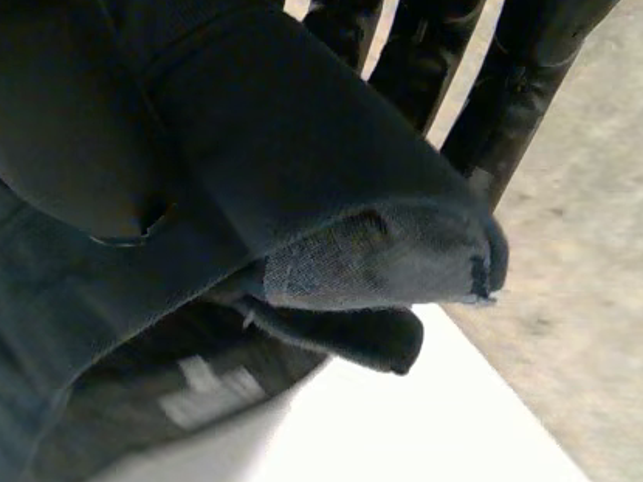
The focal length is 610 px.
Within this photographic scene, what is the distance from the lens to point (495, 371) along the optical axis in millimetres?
707

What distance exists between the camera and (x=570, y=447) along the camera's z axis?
0.670 m

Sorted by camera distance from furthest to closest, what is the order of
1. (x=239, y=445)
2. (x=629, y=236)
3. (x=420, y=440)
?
(x=629, y=236), (x=420, y=440), (x=239, y=445)

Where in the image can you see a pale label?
(208,395)

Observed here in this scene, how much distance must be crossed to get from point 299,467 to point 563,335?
40.3cm

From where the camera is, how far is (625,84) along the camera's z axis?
2.081 ft

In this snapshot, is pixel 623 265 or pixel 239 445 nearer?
pixel 239 445

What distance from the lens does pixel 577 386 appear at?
2.184 ft

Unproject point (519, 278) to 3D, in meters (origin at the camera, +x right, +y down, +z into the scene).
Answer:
(0.215, 0.041, 0.690)

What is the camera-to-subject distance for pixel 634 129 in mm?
632

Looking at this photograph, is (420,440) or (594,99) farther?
(594,99)

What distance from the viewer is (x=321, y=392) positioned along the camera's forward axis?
44.4 cm

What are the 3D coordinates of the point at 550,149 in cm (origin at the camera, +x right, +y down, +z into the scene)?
(23.9, -9.6, 67.1)

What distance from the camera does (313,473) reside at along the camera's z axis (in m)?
0.377

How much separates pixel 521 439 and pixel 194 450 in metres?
0.411

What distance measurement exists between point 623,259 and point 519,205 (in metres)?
0.115

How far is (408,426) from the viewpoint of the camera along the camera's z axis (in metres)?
0.493

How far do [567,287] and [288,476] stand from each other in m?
0.422
